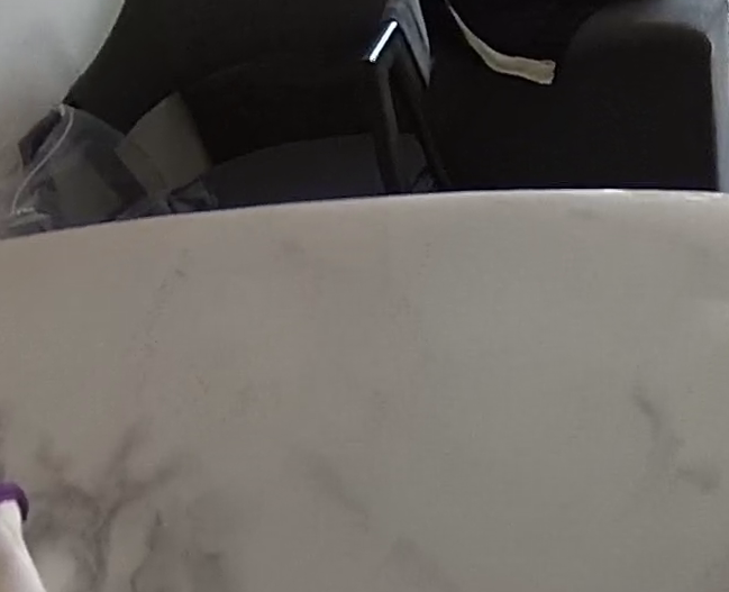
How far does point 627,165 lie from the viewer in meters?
1.012

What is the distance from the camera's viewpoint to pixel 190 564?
0.241m

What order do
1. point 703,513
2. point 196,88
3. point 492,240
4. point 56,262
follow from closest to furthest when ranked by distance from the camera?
point 703,513 → point 492,240 → point 56,262 → point 196,88

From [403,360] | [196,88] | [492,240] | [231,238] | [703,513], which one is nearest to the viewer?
[703,513]

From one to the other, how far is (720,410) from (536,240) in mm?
107

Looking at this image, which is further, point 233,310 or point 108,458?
point 233,310

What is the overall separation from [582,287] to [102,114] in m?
0.977

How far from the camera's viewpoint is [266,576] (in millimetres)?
227

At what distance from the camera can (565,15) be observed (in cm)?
99.4

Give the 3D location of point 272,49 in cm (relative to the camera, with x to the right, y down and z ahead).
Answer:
(-12.7, -30.8, 102.0)

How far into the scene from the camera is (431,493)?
0.752ft

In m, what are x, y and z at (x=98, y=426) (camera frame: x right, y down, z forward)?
(-0.105, 0.045, 0.312)

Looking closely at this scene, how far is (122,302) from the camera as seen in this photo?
37.6 centimetres

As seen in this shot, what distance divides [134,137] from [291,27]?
29.7 centimetres

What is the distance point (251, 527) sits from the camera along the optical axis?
24.3cm

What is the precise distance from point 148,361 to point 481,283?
0.137 meters

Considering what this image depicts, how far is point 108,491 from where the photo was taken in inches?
11.06

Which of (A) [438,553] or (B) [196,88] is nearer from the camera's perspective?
(A) [438,553]

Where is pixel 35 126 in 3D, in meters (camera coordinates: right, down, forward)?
(-0.433, -0.232, 1.015)

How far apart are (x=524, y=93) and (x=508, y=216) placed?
0.715 metres

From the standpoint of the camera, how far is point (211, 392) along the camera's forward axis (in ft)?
0.985

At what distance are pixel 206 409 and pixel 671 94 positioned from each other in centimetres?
82.8

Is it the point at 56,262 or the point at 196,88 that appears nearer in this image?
the point at 56,262
